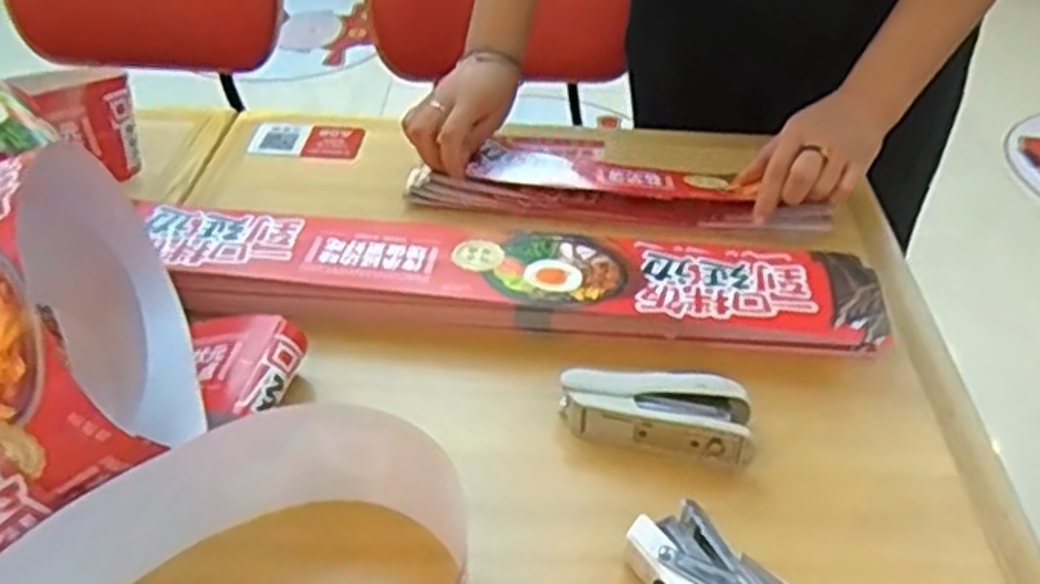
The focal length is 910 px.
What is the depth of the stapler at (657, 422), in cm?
56.6
